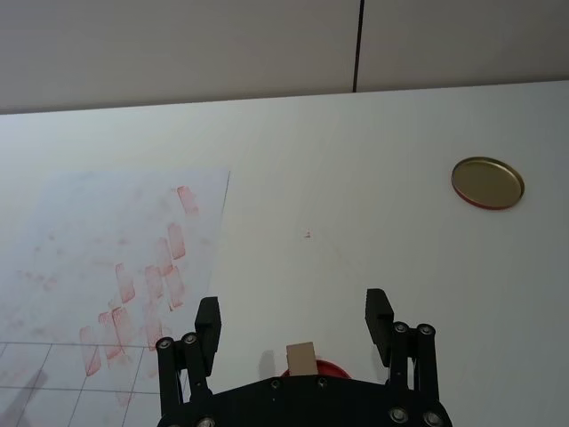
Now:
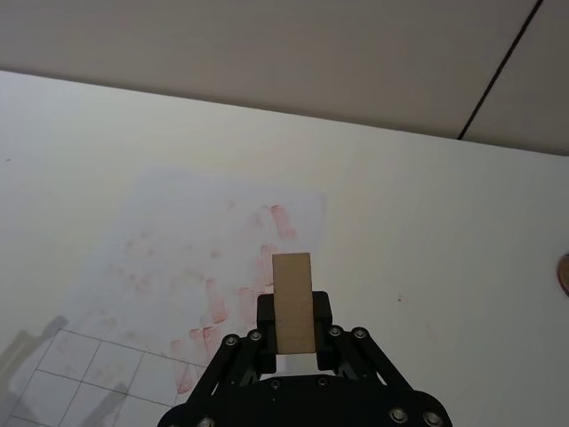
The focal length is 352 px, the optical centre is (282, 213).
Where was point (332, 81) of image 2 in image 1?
[219, 64]
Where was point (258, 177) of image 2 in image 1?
[162, 165]
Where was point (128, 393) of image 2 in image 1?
[36, 387]
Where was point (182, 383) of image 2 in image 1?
[91, 365]
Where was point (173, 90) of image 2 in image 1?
[79, 105]
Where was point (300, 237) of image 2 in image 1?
[205, 209]
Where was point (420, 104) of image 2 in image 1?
[305, 69]
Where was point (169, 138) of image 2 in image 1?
[75, 147]
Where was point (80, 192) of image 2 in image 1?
out of view
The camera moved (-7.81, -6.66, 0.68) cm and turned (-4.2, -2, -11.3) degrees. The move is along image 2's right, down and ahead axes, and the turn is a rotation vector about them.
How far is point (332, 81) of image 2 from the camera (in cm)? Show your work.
In image 1: (219, 64)
Lens distortion: small
Without the rotation = (219, 64) rotated by (4.2, 2, 11.3) degrees = (263, 25)
Shift in x = 263 − 332 = -69 px
Pixels from centre = 263 − 282 = -19 px
Depth = (focal length × move right − pixels from centre × move ahead) ÷ shift = (352 × (-7.81) − (-19) × 0.68) ÷ (-69) = (-2749.12 − (-12.92)) ÷ (-69) = -2736.2 ÷ (-69) = 39.7 cm
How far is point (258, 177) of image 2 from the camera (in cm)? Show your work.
In image 1: (162, 165)
Lens distortion: small
Without the rotation = (162, 165) rotated by (4.2, 2, 11.3) degrees = (188, 118)
Shift in x = 188 − 258 = -70 px
Pixels from centre = 188 − 282 = -94 px
Depth = (focal length × move right − pixels from centre × move ahead) ÷ shift = (352 × (-7.81) − (-94) × 0.68) ÷ (-70) = (-2749.12 − (-63.92)) ÷ (-70) = -2685.2 ÷ (-70) = 38.4 cm
